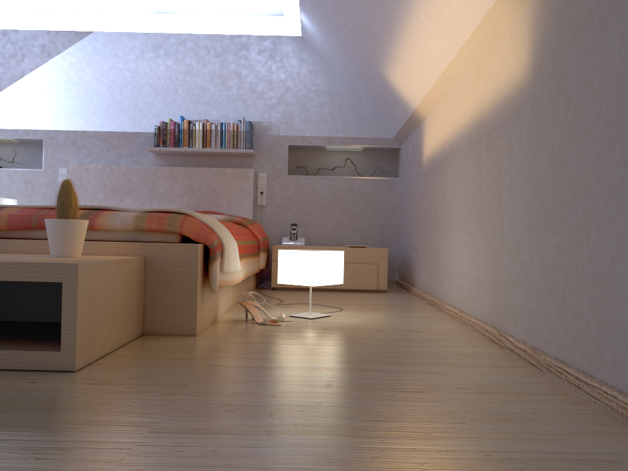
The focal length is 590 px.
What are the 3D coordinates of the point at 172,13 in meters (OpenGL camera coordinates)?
(-1.28, 2.00, -5.36)

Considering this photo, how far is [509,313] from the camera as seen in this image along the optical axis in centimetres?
222

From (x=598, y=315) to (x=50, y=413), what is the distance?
52.4 inches

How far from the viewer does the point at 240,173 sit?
524 cm

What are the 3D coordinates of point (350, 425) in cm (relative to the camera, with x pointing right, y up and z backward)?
(8, -40, -125)

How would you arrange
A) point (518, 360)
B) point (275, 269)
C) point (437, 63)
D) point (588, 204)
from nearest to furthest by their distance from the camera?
1. point (588, 204)
2. point (518, 360)
3. point (437, 63)
4. point (275, 269)

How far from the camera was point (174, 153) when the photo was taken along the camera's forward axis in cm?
526

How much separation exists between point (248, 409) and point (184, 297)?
1039 mm

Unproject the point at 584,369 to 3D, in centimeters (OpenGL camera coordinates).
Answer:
(72, -36, -158)

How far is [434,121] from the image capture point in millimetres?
3771

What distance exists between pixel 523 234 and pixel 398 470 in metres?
1.29

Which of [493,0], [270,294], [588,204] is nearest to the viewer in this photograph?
[588,204]

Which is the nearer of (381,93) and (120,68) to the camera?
(381,93)

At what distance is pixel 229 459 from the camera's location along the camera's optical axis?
41.0 inches

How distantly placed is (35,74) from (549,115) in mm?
4887

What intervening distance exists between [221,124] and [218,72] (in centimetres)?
55

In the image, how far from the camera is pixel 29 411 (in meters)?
1.29

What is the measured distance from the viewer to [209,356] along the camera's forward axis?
194 centimetres

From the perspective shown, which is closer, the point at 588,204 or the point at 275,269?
the point at 588,204

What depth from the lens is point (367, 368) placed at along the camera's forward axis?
5.91ft

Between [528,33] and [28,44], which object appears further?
[28,44]

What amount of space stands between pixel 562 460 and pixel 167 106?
489 centimetres

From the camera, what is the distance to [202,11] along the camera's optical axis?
208 inches
